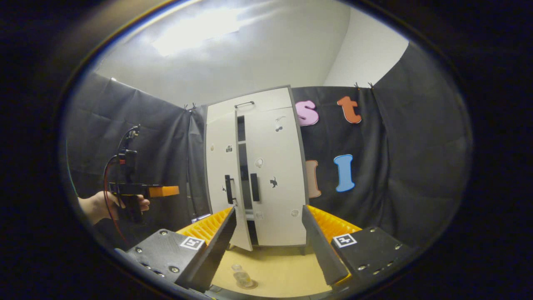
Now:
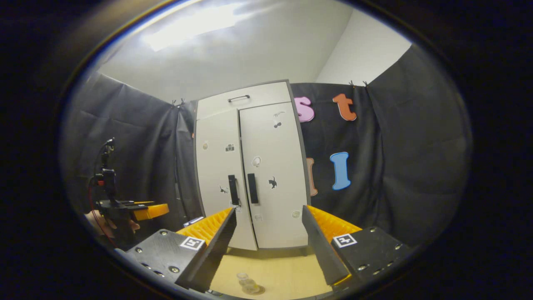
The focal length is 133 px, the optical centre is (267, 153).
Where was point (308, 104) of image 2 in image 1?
[312, 107]
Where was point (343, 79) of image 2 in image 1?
[349, 82]
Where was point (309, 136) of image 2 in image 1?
[313, 138]
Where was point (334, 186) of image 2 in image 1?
[337, 188]
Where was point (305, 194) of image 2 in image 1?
[304, 194]
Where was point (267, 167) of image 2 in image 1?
[269, 168]
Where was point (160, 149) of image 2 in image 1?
[173, 150]
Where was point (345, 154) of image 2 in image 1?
[350, 156]
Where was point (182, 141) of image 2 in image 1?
[194, 143]
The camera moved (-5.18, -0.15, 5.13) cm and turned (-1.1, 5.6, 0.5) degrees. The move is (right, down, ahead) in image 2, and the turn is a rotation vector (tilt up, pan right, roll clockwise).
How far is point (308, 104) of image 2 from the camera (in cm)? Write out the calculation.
Match in image 1: (312, 107)
Lens distortion: too large to triangulate
Depth ≈ 96.0 cm
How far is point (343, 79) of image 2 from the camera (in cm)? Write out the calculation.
Match in image 1: (349, 82)
Lens distortion: too large to triangulate
Depth ≈ 140.5 cm
